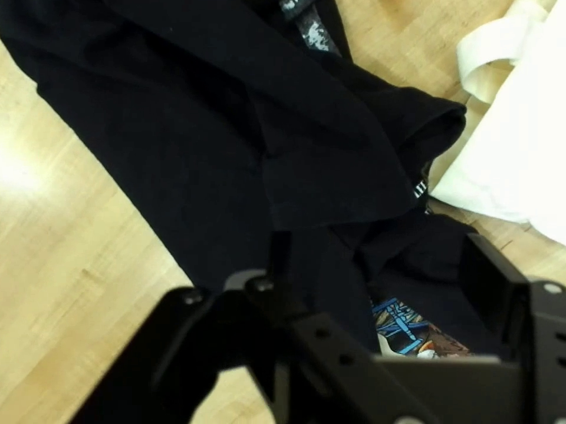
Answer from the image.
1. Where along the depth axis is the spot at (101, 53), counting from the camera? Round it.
It's 0.24 metres away.
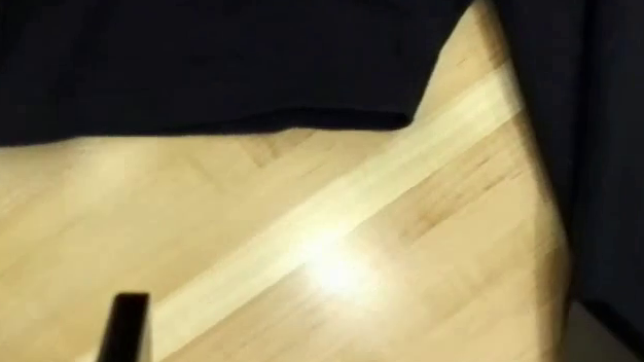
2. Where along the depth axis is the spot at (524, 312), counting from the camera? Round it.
It's 0.42 metres away.
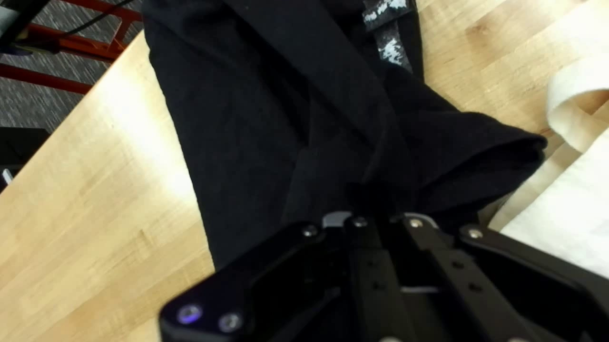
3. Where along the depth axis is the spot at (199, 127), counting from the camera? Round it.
It's 0.23 metres away.
